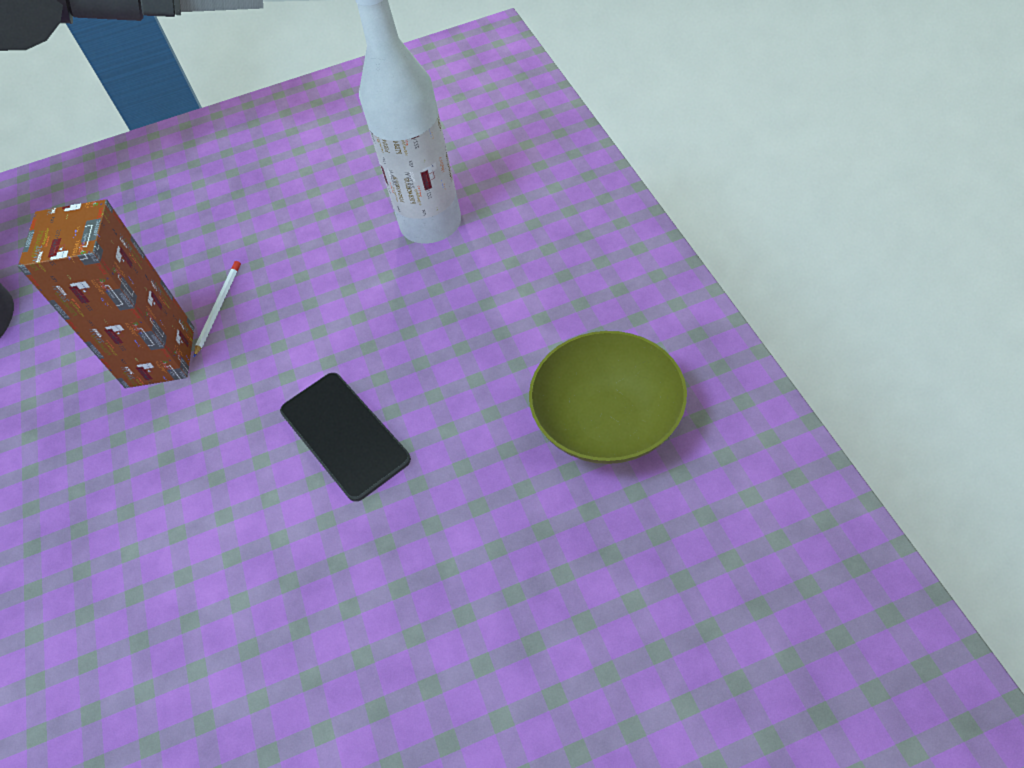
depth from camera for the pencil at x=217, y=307 93.8cm.
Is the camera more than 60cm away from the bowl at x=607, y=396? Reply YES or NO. YES.
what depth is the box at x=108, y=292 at 77.4cm.
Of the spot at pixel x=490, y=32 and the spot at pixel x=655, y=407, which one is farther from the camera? The spot at pixel x=490, y=32.
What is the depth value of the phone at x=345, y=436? 81.4cm.
